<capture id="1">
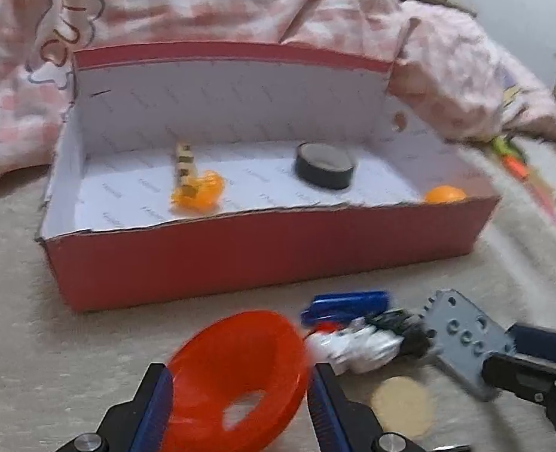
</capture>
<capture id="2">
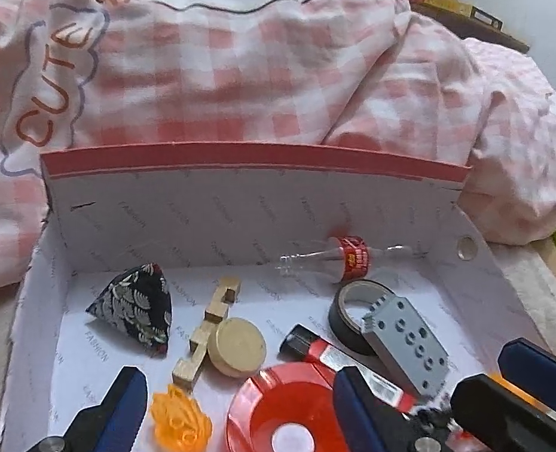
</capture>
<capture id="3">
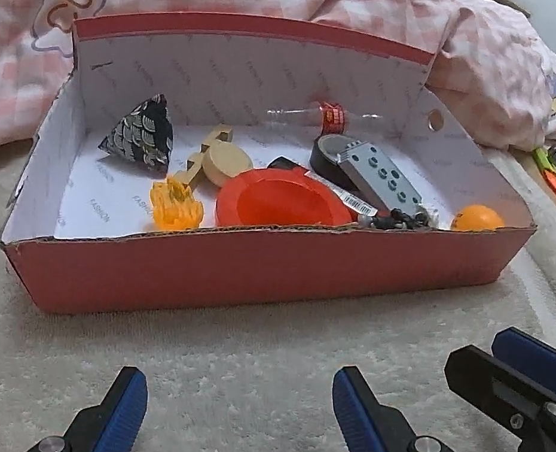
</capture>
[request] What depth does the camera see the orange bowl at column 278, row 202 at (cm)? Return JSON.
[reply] {"value_cm": 19.7}
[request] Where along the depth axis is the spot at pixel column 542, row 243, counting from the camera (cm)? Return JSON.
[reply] {"value_cm": 25.3}
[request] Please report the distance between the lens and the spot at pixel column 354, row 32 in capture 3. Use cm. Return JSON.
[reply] {"value_cm": 24.3}
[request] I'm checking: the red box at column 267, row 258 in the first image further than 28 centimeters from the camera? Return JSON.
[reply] {"value": false}
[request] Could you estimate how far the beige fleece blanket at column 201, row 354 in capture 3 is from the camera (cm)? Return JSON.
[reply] {"value_cm": 14.7}
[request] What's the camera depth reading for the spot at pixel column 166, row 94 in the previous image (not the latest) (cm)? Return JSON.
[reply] {"value_cm": 20.8}
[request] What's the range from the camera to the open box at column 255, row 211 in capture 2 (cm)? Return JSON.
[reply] {"value_cm": 22.3}
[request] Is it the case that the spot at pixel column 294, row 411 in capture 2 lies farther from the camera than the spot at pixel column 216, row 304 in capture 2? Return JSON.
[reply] {"value": false}
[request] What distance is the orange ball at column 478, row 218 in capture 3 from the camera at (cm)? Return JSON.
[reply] {"value_cm": 20.1}
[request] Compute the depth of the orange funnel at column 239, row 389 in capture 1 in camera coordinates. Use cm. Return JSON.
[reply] {"value_cm": 13.4}
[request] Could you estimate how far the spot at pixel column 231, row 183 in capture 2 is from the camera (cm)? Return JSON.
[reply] {"value_cm": 20.6}
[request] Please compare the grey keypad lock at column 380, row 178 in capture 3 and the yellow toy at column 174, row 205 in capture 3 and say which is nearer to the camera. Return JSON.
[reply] {"value": "yellow toy"}
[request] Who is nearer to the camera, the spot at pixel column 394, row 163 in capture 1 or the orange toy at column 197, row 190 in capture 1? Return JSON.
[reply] {"value": "orange toy at column 197, row 190 in capture 1"}
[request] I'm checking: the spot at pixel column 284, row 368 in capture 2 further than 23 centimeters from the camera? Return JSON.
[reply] {"value": false}
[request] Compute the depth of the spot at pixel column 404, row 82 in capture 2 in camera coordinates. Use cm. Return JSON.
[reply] {"value_cm": 25.3}
